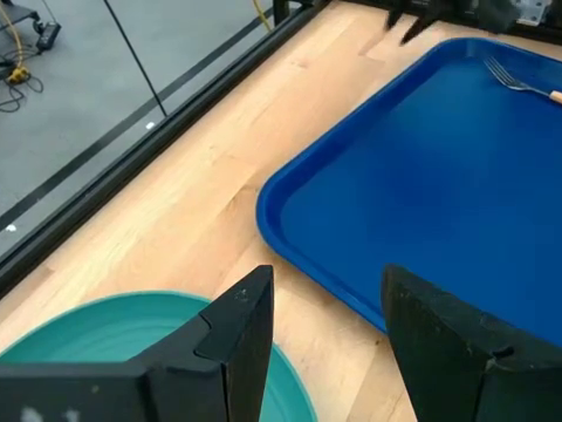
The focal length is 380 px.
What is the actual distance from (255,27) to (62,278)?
7.982ft

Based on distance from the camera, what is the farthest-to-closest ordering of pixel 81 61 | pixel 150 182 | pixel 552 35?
1. pixel 81 61
2. pixel 552 35
3. pixel 150 182

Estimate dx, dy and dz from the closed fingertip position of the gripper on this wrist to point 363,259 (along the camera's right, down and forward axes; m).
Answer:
(0.059, 0.023, 0.223)

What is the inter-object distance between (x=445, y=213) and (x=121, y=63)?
2.358m

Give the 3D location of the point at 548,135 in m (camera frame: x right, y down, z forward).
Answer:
(0.302, -0.085, 0.414)

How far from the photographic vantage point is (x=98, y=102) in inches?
79.91

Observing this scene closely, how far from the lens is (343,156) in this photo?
415 mm

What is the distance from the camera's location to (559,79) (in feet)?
1.518

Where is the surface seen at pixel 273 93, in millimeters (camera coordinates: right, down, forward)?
(-9, -153, 495)

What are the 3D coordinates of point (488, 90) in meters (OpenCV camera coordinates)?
(0.265, -0.153, 0.471)

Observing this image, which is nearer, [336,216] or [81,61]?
[336,216]

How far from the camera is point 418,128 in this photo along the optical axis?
1.431 ft

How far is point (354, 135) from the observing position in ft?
1.400

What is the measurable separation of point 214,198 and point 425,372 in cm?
33.1

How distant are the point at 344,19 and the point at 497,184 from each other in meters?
0.386

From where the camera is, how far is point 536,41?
0.539 metres

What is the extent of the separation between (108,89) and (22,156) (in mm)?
572

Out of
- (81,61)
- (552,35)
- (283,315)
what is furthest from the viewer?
(81,61)

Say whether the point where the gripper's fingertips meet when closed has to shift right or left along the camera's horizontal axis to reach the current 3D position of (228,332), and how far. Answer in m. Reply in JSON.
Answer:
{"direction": "left", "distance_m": 0.023}

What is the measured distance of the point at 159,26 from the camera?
2.519 metres

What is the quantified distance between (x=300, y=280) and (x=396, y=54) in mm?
384

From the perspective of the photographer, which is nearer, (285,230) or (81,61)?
(285,230)

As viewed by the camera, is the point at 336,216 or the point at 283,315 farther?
the point at 336,216

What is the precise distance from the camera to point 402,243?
1.115 ft

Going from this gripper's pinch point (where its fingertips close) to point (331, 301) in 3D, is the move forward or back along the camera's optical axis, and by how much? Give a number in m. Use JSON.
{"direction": "forward", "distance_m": 0.201}

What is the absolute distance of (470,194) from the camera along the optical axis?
1.213 ft

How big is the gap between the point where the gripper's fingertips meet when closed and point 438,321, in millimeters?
42
